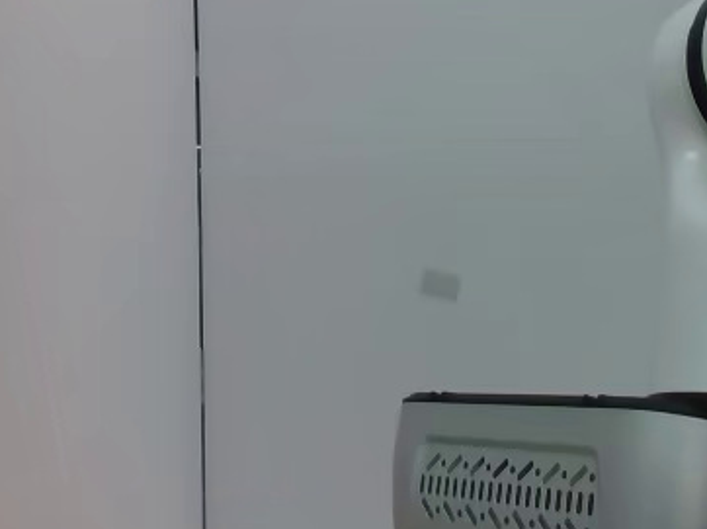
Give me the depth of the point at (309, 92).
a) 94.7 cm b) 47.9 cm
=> a)
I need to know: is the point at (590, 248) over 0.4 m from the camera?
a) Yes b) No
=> a)
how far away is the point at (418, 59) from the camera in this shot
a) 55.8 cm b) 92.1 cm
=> b)
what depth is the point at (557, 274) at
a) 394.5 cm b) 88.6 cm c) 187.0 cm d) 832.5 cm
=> b)
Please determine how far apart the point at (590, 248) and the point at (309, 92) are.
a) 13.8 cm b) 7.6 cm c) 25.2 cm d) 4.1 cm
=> c)
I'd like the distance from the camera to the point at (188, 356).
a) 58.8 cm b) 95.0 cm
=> b)
